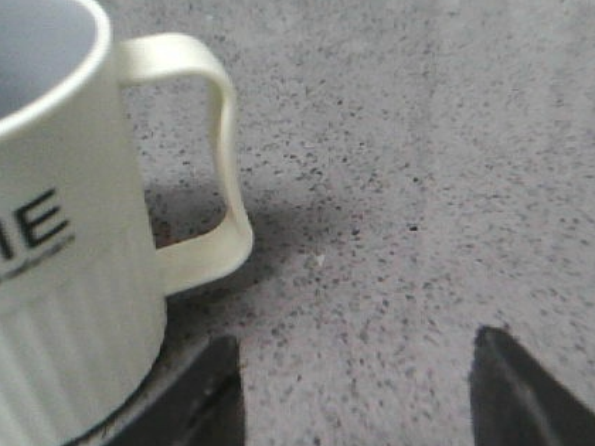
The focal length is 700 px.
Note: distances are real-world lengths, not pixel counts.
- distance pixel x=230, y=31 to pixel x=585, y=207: 19.4 cm.
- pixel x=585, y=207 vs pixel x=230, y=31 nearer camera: Pixel x=585, y=207.
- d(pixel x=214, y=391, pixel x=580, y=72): 27.4 cm.
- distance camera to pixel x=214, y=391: 9.3 cm.
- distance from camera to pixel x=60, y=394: 17.7 cm.
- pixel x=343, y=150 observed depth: 27.4 cm.
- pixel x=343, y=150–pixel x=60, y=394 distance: 14.2 cm.
